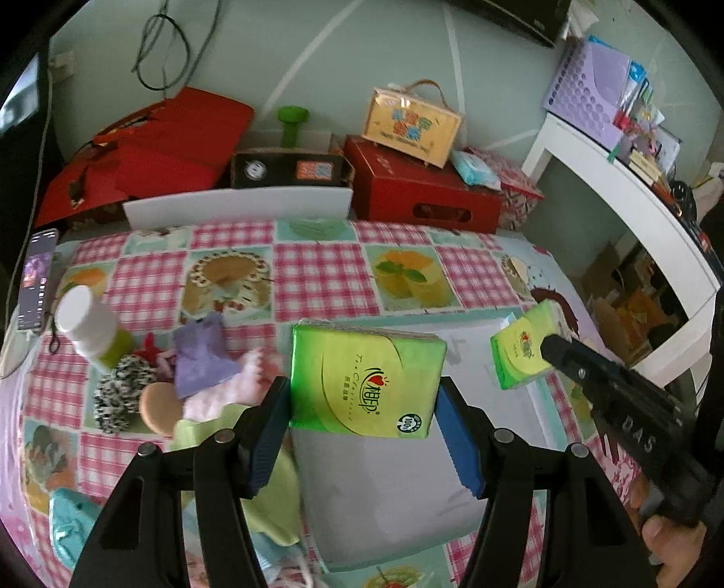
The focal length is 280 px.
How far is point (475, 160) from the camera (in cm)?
55.6
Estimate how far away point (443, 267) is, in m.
0.41
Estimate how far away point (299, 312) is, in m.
0.31
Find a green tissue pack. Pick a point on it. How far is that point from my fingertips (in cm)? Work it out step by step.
Where the fingertips would meet: at (360, 383), depth: about 13.1 cm
Green tissue pack: at (370, 382), depth: about 10.7 cm
Forward = object depth - fingertip depth = 10.7 - 13.1 = -2.4 cm
Right of the fingertips: about 0.4 cm
Down from the fingertips: about -0.6 cm
Straight-line distance = sqrt(forward^2 + right^2 + down^2) = sqrt((-2.4)^2 + 0.4^2 + (-0.6)^2) = 2.5 cm
